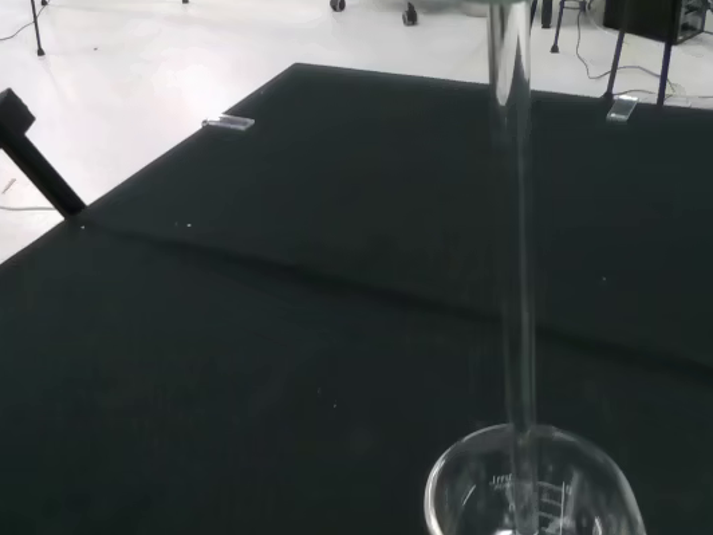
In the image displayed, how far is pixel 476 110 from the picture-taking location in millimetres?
732

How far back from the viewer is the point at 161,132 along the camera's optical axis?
2466 mm

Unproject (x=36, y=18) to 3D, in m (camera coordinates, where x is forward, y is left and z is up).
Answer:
(3.390, 1.299, 1.018)

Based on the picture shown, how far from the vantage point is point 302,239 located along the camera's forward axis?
22.98 inches

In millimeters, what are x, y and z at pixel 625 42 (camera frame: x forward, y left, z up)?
(2749, -911, 766)

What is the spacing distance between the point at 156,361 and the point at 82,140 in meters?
2.146

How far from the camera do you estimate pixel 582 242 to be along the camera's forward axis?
55.1 centimetres

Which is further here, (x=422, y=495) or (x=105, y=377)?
(x=105, y=377)

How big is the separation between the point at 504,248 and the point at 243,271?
7.00 inches

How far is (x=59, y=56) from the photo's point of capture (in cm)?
305.4

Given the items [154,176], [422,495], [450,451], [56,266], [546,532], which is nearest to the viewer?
[450,451]

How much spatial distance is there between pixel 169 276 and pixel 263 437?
171 millimetres

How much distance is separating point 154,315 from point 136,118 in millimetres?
2166

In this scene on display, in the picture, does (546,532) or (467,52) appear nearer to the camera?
(546,532)

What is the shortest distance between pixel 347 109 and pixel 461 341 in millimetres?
345

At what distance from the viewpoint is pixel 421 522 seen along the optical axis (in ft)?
1.244

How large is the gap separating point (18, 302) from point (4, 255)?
1508 mm

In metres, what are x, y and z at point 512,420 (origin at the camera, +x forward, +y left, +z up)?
(0.412, -0.079, -0.077)

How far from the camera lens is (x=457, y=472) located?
28.8cm

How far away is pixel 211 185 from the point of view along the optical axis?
25.98 inches

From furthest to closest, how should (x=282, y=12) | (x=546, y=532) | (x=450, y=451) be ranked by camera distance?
(x=282, y=12)
(x=546, y=532)
(x=450, y=451)

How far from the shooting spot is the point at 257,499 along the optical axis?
0.399 m
